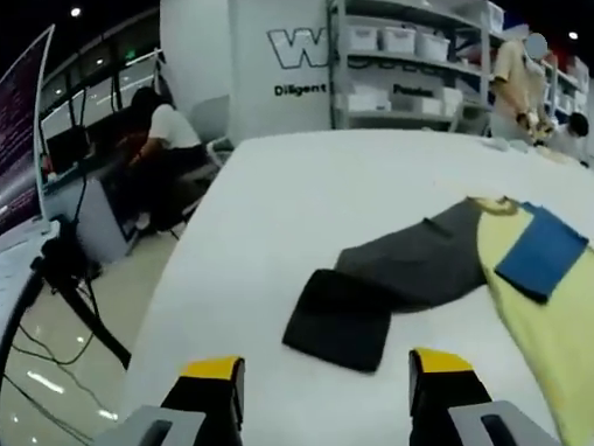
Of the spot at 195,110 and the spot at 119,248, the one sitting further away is the spot at 195,110.
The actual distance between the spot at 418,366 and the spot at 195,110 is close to 2.277 m.
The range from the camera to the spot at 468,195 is 0.408 m.
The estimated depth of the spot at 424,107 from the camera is 1.974 m.
